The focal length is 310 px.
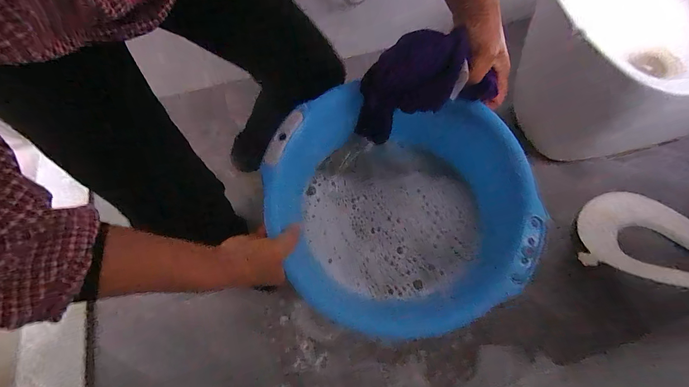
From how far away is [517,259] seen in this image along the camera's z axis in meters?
0.37

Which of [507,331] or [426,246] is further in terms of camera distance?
[507,331]

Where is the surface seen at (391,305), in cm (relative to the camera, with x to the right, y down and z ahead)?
(6.4, 15.2, 42.0)

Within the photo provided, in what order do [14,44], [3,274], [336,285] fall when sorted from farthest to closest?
[336,285], [3,274], [14,44]

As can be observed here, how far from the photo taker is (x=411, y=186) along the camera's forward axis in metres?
0.48

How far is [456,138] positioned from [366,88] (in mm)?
150

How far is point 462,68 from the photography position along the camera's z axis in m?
0.36

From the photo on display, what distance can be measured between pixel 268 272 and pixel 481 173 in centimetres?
31.2

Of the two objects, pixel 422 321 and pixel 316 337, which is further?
pixel 316 337

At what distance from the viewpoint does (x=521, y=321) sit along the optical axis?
2.369 feet

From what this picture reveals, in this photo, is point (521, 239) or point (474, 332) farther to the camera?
point (474, 332)

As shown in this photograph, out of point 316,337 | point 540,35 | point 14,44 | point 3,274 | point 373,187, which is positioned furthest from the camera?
point 540,35

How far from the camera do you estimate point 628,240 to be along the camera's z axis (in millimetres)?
784

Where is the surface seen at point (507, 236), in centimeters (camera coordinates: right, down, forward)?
(20.5, 5.5, 39.3)

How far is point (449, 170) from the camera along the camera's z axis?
476 millimetres

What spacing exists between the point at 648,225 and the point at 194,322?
45.70 inches

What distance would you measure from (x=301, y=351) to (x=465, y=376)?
0.37 m

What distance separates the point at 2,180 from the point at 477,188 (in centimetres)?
47.7

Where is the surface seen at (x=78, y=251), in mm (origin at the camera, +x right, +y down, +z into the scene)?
(-204, 45, 239)

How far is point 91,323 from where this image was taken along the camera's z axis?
28.02 inches

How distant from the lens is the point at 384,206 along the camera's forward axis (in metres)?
0.48

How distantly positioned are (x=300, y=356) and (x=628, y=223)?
0.89 metres

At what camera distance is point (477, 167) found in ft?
1.44
